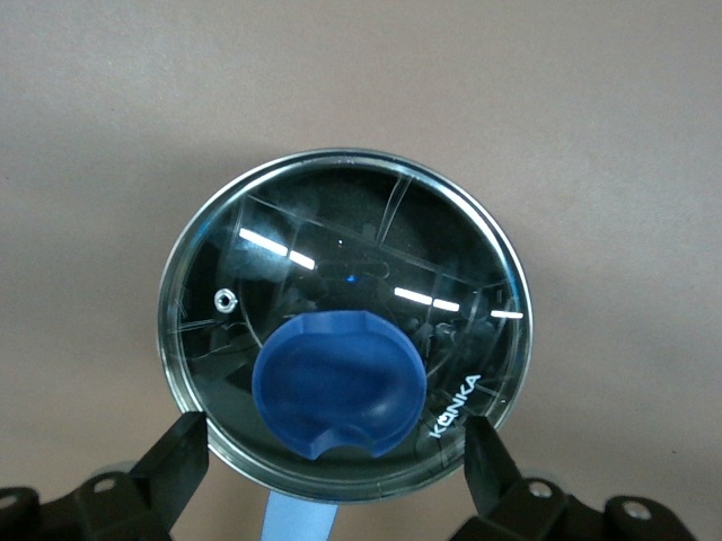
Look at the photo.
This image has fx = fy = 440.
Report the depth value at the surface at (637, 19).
24.7 cm.
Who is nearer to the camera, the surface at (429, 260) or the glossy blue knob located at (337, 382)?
The glossy blue knob located at (337, 382).
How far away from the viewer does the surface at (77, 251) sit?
28.4 cm.
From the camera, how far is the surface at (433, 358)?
19.6 cm.
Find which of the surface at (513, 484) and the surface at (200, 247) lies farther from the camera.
The surface at (200, 247).
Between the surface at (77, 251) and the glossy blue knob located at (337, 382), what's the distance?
22.4 cm.
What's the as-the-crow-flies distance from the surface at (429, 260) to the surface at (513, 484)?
10.1 cm.
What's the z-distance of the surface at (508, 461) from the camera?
12.0 cm.
